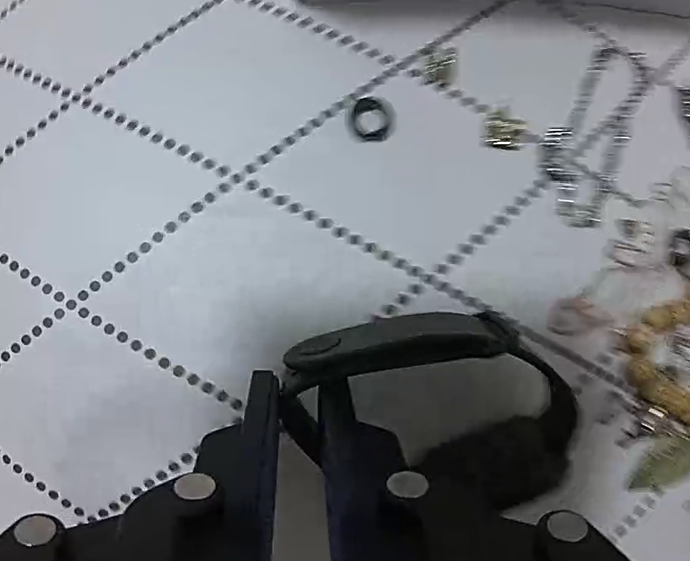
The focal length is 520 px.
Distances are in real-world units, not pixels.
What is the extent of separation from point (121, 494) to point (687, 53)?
10.52 inches

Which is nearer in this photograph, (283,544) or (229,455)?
(229,455)

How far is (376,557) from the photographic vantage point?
0.068 meters

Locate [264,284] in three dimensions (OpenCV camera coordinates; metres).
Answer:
(-0.023, 0.001, 0.145)

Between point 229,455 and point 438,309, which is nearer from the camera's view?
point 229,455

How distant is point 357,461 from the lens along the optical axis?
0.286 feet

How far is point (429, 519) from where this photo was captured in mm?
71

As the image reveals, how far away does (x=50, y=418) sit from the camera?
135 millimetres

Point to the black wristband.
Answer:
[459,352]

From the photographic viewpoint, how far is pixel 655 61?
16.7cm

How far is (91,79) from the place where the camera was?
0.146 m

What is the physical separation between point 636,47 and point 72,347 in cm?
22.8

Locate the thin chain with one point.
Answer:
(594, 148)

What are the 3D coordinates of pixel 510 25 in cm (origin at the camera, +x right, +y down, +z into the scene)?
(6.1, -8.8, 16.1)

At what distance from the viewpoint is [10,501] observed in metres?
0.131

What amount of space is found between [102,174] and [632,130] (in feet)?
0.595

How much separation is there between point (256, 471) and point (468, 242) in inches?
3.82

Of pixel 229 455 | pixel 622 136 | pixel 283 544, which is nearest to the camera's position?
pixel 229 455

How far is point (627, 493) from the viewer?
5.88 inches
